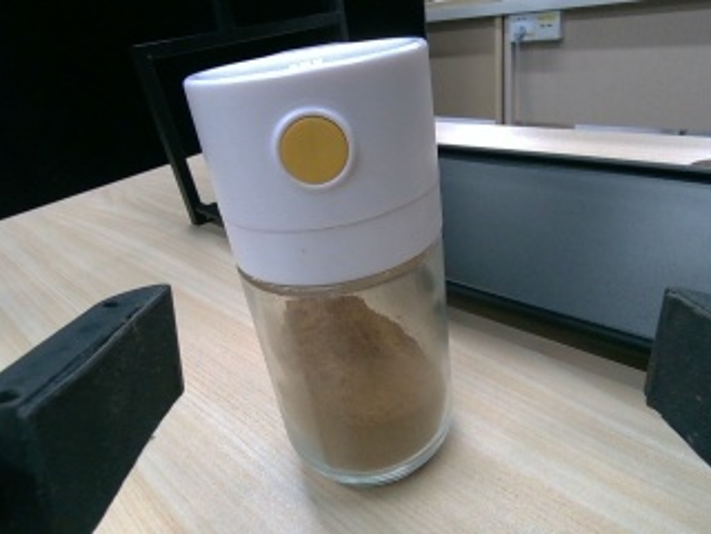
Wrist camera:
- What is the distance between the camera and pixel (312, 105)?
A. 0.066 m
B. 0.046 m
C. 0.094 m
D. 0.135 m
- C. 0.094 m
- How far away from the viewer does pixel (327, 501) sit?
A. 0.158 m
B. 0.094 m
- A. 0.158 m
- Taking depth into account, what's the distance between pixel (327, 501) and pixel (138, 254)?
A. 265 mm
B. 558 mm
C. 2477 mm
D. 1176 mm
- A. 265 mm
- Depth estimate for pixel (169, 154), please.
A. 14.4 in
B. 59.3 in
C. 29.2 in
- A. 14.4 in
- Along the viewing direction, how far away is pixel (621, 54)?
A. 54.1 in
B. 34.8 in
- A. 54.1 in
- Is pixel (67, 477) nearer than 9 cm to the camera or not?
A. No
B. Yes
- B. Yes
